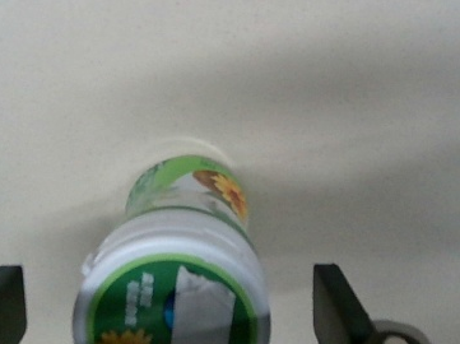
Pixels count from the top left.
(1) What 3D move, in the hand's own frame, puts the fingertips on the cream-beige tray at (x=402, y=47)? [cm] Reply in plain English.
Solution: Shift 9.1 centimetres right, 6.8 centimetres up and 5.4 centimetres forward.
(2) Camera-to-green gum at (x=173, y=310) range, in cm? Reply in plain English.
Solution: Looks like 13.1 centimetres.
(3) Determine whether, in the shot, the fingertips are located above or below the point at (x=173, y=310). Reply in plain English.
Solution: In the shot, the fingertips are above the point at (x=173, y=310).
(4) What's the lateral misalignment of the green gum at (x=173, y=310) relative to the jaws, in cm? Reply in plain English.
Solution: I'd say 0.2 centimetres right.
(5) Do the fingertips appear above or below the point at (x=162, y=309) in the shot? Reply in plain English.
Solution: In the shot, the fingertips are above the point at (x=162, y=309).
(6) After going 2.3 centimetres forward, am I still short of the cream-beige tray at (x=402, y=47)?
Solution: Yes
